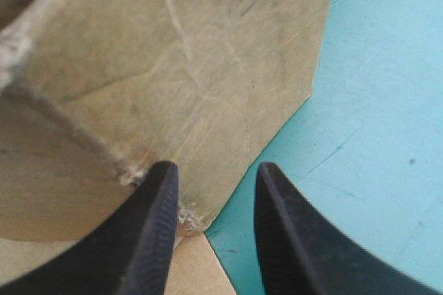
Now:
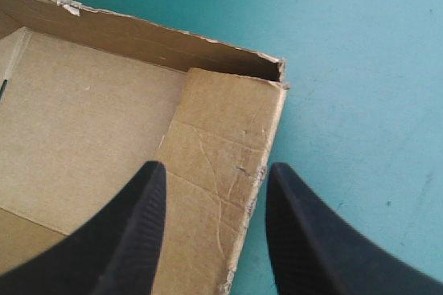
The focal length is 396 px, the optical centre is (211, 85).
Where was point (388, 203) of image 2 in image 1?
[411, 162]
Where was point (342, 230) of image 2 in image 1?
on the gripper
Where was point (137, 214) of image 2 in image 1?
on the gripper
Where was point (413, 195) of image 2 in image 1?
out of view
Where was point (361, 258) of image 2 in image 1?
on the gripper
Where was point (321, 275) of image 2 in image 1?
on the gripper
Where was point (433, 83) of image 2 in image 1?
out of view
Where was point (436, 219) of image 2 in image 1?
out of view
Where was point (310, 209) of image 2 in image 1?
on the gripper
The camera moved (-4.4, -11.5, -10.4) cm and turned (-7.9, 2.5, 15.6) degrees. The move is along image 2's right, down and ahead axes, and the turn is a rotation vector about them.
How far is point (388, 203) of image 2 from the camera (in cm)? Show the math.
Match in image 1: (411, 162)
Lens distortion: small
With the camera's turn undone = (411, 162) rotated by (7.9, -2.5, -15.6) degrees = (394, 54)
Disparity in y = 54 − 203 = -149 px
Pixels from centre = 54 − 85 = -31 px
Depth = (focal length × move down − pixels from centre × move ahead) / disparity = (396 × (-11.5) − (-31) × (-10.4)) / (-149) = (-4554 − 322.4) / (-149) = -4876.4 / (-149) = 32.7 cm
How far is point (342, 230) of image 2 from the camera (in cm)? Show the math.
Match in image 1: it moves with the camera, so can't triangulate
Depth ≈ 8.3 cm
